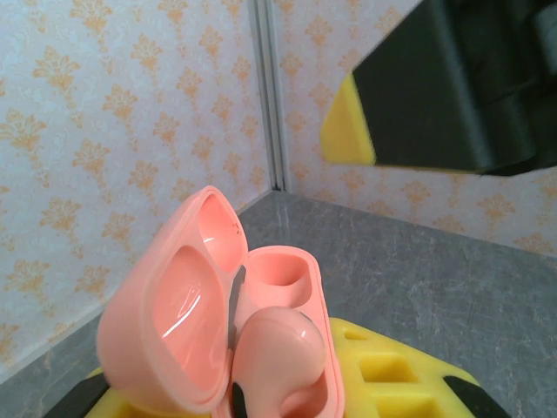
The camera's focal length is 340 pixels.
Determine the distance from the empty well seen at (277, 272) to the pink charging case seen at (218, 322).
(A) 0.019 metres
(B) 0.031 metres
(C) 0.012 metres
B
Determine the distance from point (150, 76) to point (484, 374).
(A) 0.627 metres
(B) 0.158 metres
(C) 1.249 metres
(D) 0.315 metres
A
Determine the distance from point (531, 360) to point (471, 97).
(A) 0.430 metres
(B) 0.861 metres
A
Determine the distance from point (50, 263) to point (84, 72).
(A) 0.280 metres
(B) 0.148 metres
A
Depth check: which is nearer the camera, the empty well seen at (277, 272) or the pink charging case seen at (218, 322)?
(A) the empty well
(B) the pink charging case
B
